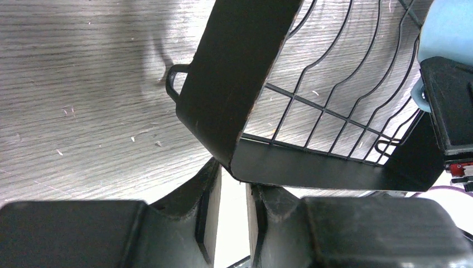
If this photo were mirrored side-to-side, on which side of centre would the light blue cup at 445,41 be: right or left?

left

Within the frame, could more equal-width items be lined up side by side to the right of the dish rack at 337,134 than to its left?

no

